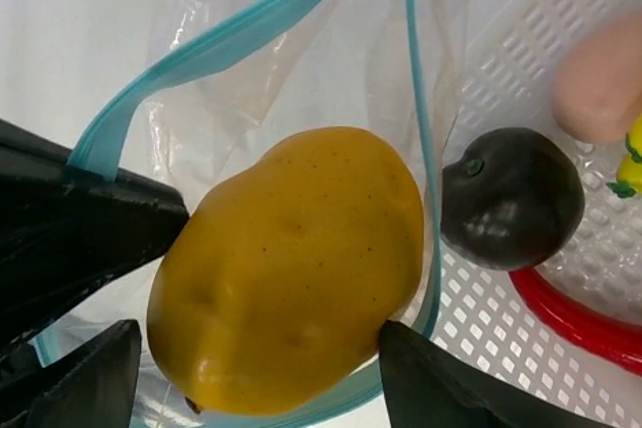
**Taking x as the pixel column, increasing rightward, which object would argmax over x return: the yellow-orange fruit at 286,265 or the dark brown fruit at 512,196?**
the dark brown fruit

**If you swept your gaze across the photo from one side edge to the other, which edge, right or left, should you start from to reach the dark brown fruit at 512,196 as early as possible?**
right

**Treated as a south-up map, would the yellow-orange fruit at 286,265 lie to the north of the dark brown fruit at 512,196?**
yes

